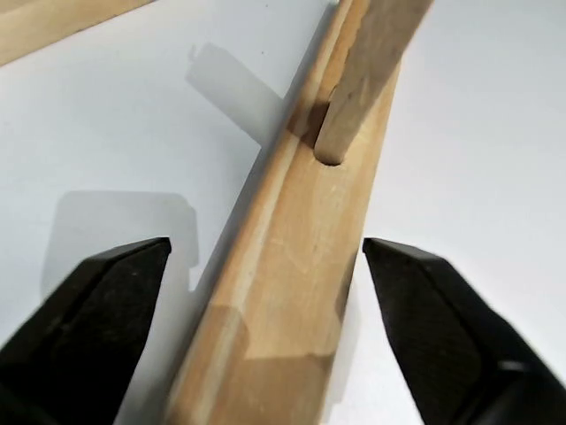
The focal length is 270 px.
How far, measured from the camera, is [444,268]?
0.066m

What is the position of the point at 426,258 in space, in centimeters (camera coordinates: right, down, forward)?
(3.9, 0.8, 7.0)

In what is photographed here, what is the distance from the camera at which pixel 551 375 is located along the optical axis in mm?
49

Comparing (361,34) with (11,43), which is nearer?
(361,34)

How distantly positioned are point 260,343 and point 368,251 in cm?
5.2

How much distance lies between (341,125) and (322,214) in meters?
0.030

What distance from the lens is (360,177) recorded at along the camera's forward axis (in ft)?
0.330

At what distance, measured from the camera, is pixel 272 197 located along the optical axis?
0.092 meters

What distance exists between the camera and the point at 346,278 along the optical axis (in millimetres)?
87

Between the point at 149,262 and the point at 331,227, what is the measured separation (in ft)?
0.196

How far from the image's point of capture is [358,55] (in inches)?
2.55

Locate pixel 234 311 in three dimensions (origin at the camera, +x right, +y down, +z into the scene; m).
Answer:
(-0.012, 0.024, 0.077)

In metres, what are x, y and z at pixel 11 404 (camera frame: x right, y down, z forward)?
(-0.049, 0.032, 0.048)

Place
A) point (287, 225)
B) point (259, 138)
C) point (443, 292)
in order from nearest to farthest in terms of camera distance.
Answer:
1. point (443, 292)
2. point (287, 225)
3. point (259, 138)

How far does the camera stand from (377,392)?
0.088 meters

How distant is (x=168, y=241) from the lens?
92mm

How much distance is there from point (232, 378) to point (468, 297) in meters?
0.059

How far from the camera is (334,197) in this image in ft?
0.316

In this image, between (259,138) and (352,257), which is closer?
(352,257)

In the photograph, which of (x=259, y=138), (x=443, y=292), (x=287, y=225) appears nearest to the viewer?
(x=443, y=292)

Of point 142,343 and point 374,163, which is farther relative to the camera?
point 374,163
